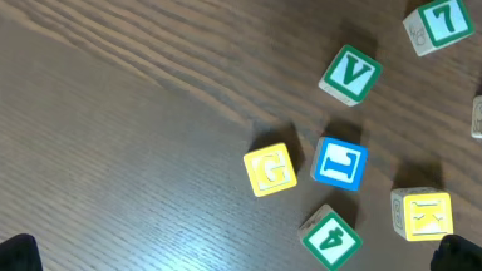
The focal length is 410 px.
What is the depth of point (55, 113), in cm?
32.3
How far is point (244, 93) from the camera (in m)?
0.310
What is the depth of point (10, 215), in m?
0.322
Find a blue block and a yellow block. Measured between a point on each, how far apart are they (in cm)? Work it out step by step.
Blue block: at (339, 161), depth ≈ 27.1 cm
Yellow block: at (267, 161), depth ≈ 27.6 cm
Difference across the image ≈ 4.7 cm
Depth difference = 27.6 - 27.1 = 0.5 cm
Total distance = √(difference across the image² + depth difference²) = √(4.7² + 0.5²) = 4.7 cm
